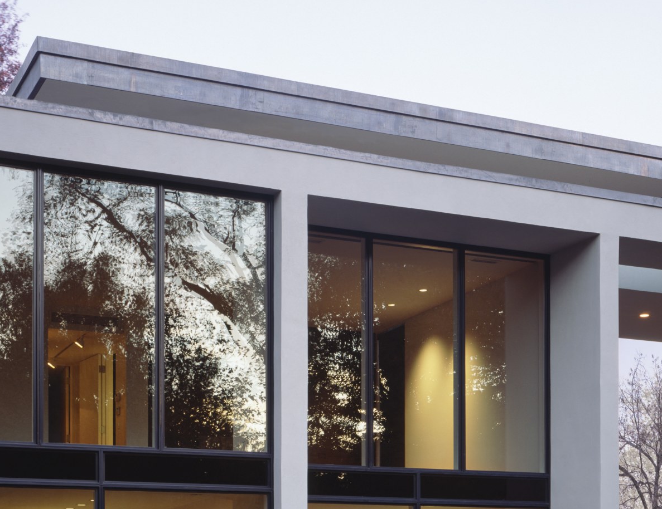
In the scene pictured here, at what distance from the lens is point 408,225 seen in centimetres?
1276

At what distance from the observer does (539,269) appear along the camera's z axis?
13.7 meters

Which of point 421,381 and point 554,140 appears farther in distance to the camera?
point 554,140

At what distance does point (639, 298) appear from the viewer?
1627 cm

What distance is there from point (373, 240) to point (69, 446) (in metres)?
4.05

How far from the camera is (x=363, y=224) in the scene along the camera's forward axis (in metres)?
12.6

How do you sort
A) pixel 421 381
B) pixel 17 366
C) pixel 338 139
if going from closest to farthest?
1. pixel 17 366
2. pixel 421 381
3. pixel 338 139

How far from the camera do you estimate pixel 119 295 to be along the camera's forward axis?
36.2ft

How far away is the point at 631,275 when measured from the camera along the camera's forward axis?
50.7ft

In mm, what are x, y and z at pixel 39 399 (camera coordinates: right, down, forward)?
(-2562, 1279, 10510)

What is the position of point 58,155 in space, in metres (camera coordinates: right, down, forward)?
(-2.43, -0.88, 10.76)

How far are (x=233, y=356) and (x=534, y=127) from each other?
6.43 meters

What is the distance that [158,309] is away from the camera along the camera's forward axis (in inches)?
440

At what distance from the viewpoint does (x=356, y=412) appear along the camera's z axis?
40.5 feet

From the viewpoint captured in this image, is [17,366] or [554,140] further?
[554,140]

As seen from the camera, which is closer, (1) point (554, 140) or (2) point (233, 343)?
(2) point (233, 343)

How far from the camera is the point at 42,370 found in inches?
416

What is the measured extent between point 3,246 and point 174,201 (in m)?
1.68

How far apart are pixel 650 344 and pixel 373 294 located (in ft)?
29.6

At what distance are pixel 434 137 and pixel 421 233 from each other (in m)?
2.76

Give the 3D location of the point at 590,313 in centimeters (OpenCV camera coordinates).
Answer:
(284, 65, 1310)

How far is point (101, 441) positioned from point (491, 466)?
449 centimetres

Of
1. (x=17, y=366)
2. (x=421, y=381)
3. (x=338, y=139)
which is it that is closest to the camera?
(x=17, y=366)
